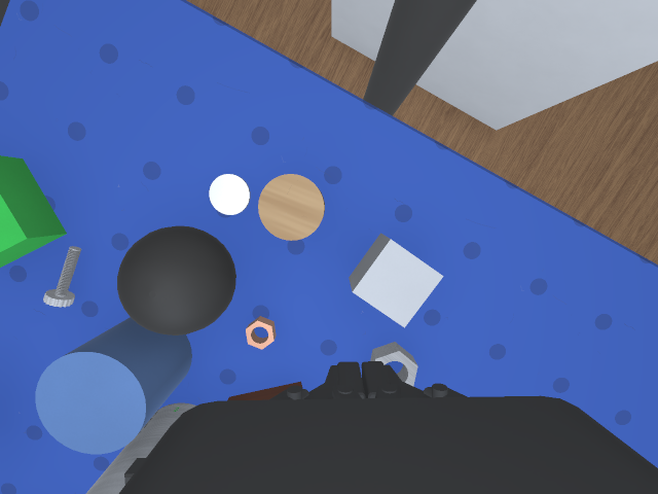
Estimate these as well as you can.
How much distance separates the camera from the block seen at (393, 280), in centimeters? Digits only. 17.1
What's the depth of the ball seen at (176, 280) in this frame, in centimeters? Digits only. 15.1
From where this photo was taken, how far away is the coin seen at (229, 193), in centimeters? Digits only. 19.7
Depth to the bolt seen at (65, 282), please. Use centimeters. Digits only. 19.7
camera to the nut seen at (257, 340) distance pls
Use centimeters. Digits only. 20.6
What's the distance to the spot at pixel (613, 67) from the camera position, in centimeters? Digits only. 56.3
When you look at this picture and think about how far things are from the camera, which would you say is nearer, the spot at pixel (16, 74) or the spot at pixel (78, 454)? spot at pixel (16, 74)
